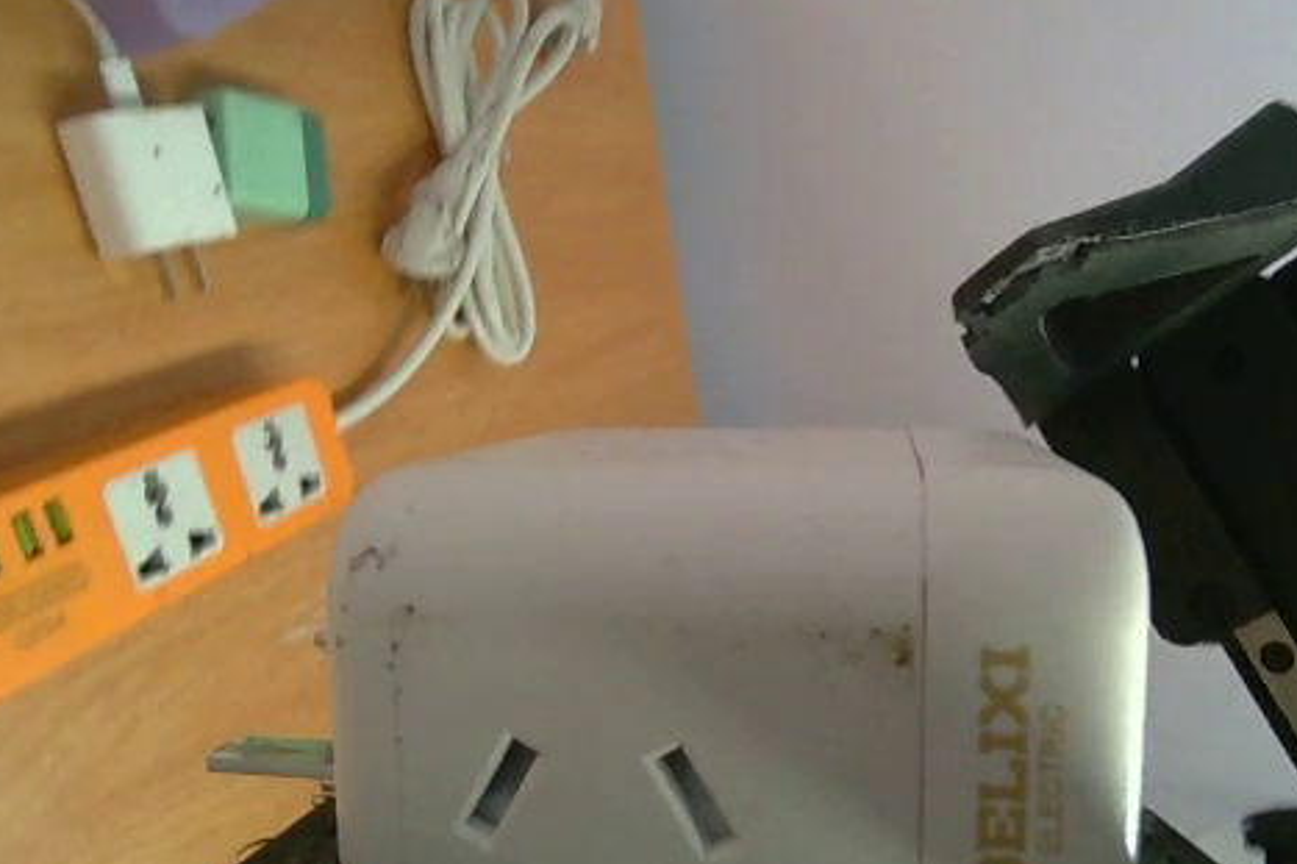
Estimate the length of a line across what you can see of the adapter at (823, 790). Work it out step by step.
True size ~ 5.4 cm
Edge pixels: (337, 790), (1137, 790)
Size in the image = 1137 - 337 = 800 px
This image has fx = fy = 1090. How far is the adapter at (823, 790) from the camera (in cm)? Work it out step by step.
Depth = focal length * true size / size in the image = 1090 * 5.4 / 800 = 7.4 cm
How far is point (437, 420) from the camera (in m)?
0.49
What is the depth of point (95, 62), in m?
0.34
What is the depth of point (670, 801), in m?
0.07
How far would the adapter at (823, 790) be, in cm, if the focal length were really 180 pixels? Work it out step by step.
Depth = focal length * true size / size in the image = 180 * 5.4 / 800 = 1.2 cm
